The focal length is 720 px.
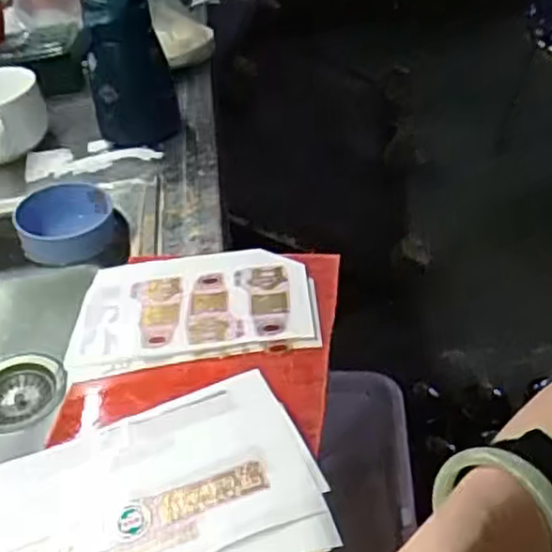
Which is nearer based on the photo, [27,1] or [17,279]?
[17,279]

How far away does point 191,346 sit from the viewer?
24.92 inches

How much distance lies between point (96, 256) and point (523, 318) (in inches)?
53.86

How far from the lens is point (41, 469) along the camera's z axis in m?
0.532

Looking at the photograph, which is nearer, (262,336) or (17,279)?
(262,336)

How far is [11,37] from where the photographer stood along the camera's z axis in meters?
1.136

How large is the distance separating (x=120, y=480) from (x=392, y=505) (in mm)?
561

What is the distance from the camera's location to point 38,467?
1.753 ft

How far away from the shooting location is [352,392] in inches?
47.96

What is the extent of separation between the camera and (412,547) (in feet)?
1.075

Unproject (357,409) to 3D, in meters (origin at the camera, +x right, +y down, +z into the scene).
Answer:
(0.137, 0.226, 1.229)

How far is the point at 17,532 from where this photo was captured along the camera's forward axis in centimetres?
49.0

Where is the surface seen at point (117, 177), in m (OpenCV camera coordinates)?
(-0.204, -0.126, 0.915)

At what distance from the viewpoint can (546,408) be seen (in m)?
0.411

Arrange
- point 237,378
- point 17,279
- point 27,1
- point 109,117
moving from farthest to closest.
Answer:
1. point 27,1
2. point 109,117
3. point 17,279
4. point 237,378

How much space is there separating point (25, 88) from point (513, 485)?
84.8cm

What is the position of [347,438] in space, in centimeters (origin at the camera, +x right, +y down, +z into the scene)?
(12.2, 27.8, 124.0)

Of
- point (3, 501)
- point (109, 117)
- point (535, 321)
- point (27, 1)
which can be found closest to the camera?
point (3, 501)

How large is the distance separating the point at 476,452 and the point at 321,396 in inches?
8.11

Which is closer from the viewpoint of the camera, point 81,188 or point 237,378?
point 237,378

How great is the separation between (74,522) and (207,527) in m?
0.093

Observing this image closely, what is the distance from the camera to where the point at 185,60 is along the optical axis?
1186 millimetres

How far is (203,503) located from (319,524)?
8.1 centimetres
